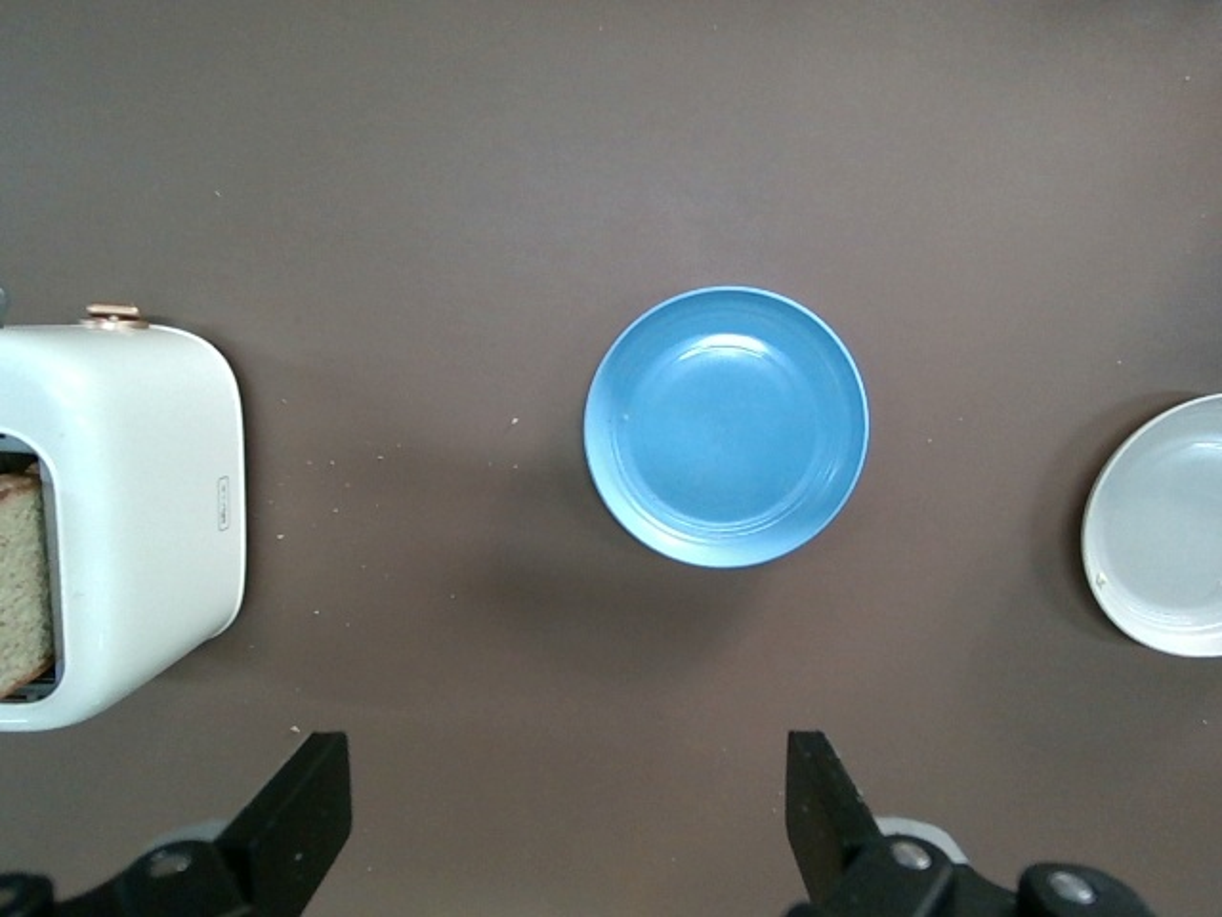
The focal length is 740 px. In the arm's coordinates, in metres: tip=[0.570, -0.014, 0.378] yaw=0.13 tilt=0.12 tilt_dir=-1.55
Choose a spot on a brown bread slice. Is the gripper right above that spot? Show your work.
Brown bread slice: at (20, 583)
Where the gripper would land: (609, 446)
Gap right in the image ≈ -0.306 m
Gap up in the image ≈ -0.038 m
Image right, in the arm's axes = (cos(yaw), sin(yaw)) = (cos(0.13), sin(0.13)) = (0.992, 0.130)
Image up, in the arm's axes = (-sin(yaw), cos(yaw)) = (-0.130, 0.992)
Move = gap right × image right + gap up × image up = -0.306 × (0.992, 0.130) + (-0.038) × (-0.130, 0.992) = (-0.299, -0.077) m
Target = tip + move = (0.570, -0.014) + (-0.299, -0.077) = (0.271, -0.091) m
Length of the move = √((-0.299)² + (-0.077)²) = 0.309 m
Lined up (within 0.02 m)? 0.309 ≥ 0.02, so no
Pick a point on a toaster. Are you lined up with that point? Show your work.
Toaster: at (144, 516)
Where the gripper would land: (609, 446)
Gap right in the image ≈ -0.266 m
Gap up in the image ≈ -0.015 m
Image right, in the arm's axes = (cos(yaw), sin(yaw)) = (cos(0.13), sin(0.13)) = (0.992, 0.130)
Image up, in the arm's axes = (-sin(yaw), cos(yaw)) = (-0.130, 0.992)
Move = gap right × image right + gap up × image up = -0.266 × (0.992, 0.130) + (-0.015) × (-0.130, 0.992) = (-0.262, -0.049) m
Target = tip + move = (0.570, -0.014) + (-0.262, -0.049) = (0.308, -0.063) m
Length of the move = √((-0.262)² + (-0.049)²) = 0.267 m
Lined up (within 0.02 m)? 0.267 ≥ 0.02, so no
